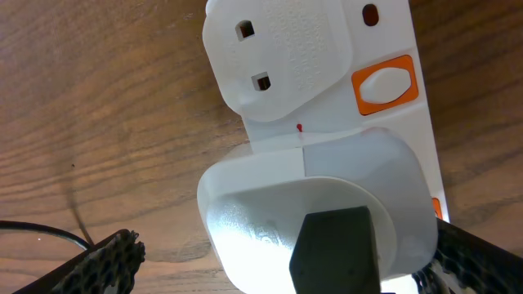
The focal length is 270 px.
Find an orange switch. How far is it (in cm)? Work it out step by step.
Pixel: (369, 107)
Edge pixels: (356, 94), (415, 76)
Apparent span = √((415 − 356)² + (94 − 76)²) = 62 px
Real span ≈ 2.1 cm
Distance from the camera = focal length × real span ÷ apparent span = 270 × 2.1 ÷ 62 = 9.1 cm
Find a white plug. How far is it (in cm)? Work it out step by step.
Pixel: (276, 41)
Edge pixels: (210, 60), (350, 60)
Apparent span = 350 − 210 = 140 px
Real span ≈ 4.8 cm
Distance from the camera = focal length × real span ÷ apparent span = 270 × 4.8 ÷ 140 = 9.3 cm
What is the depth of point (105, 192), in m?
0.17
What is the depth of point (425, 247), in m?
0.07
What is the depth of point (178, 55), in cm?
13.1
